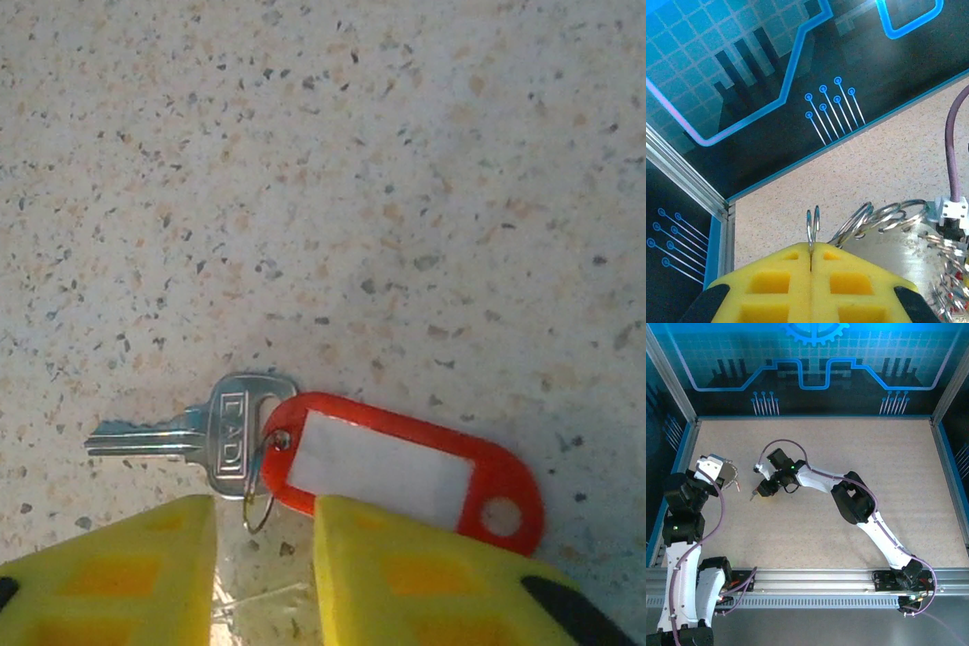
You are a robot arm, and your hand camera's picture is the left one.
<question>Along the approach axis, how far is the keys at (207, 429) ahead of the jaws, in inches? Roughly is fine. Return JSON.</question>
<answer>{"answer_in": 1}</answer>
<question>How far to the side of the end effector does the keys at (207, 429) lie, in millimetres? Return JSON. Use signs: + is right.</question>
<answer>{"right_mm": -12}</answer>
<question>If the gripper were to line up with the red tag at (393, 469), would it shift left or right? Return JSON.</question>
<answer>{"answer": "right"}</answer>
